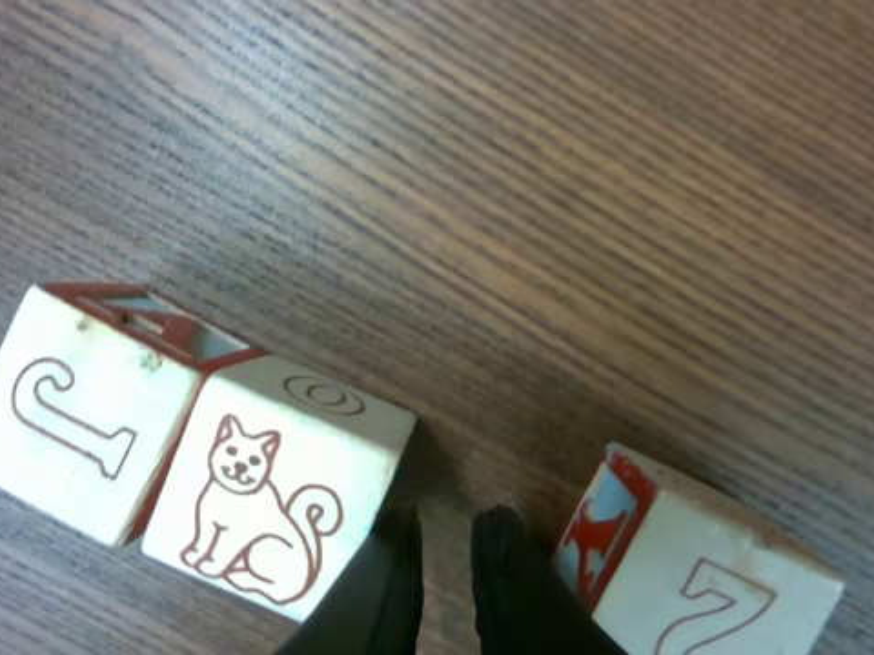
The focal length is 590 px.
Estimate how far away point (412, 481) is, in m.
0.115
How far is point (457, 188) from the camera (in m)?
0.111
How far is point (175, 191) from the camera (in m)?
0.113
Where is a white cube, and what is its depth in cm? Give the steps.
Position in the image: (294, 439)
Opposite edges: (180, 442), (369, 523)
Size in pixels = √((369 - 180)² + (523 - 442)²) = 206 px
Real size ≈ 3.0 cm
Distance from the camera = focal length × real size / size in pixels = 590 × 3.0 / 206 = 8.6 cm
